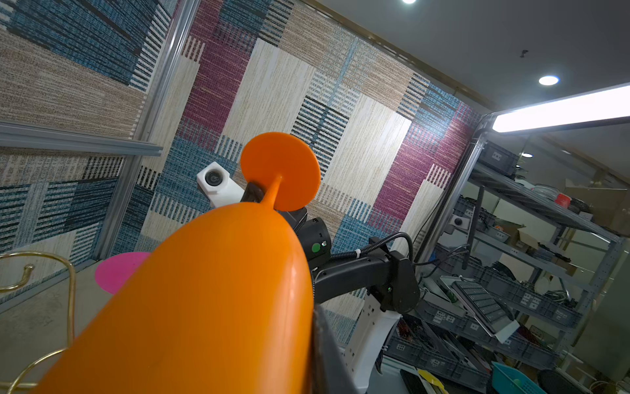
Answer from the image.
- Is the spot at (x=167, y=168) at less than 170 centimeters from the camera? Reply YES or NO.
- YES
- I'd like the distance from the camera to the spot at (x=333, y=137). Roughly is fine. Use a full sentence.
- Seen from the camera, the spot at (x=333, y=137) lies at a depth of 74 centimeters.
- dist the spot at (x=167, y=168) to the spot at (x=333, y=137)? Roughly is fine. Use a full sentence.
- A straight line from the spot at (x=167, y=168) to the spot at (x=333, y=137) would be 55 centimeters long.
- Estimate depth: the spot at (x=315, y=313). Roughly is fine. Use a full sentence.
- From the lens, the spot at (x=315, y=313) is about 8 centimeters away.
